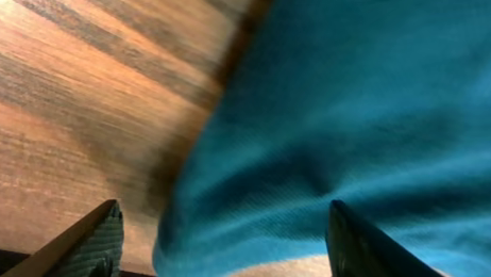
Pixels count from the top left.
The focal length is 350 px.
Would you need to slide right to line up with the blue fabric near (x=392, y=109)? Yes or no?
Yes.
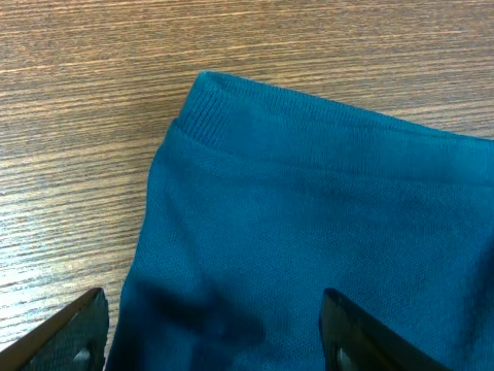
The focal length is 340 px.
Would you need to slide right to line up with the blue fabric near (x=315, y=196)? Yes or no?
Yes.
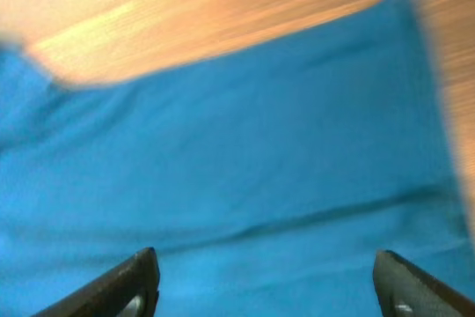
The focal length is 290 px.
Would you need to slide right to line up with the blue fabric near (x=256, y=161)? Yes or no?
No.
